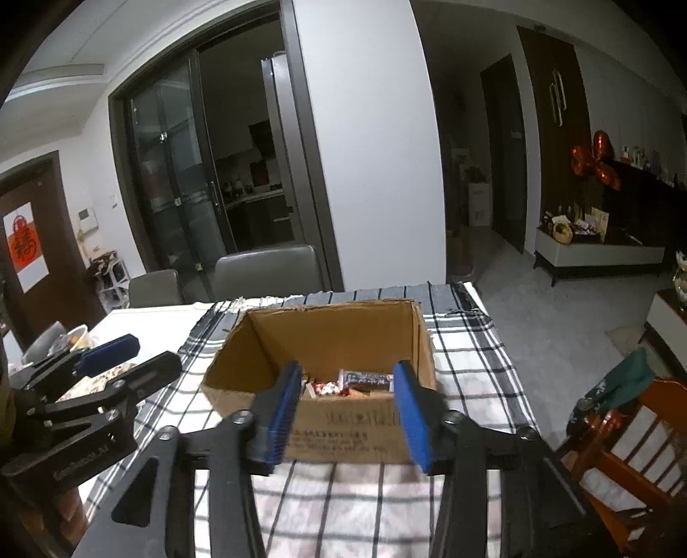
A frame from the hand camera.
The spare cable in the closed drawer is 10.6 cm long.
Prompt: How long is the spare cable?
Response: The spare cable is 10.6 cm long.

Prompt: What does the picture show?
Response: Black gripper arms with blue tips reach toward an open cardboard box on a table with a checked cloth, in a home with a glass sliding door and a hallway behind.

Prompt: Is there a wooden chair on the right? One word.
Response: Yes

Prompt: what is distance between point 286,224 and point 223,183
Response: Roughly 1.22 m.

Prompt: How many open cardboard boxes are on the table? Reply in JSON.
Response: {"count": 1}

Prompt: Estimate the camera's range to the open cardboard box near 344,434.
Response: Roughly 0.23 m.

Prompt: how far away is the open cardboard box near 344,434 from the checked cloth near 472,352
Response: Roughly 0.29 m.

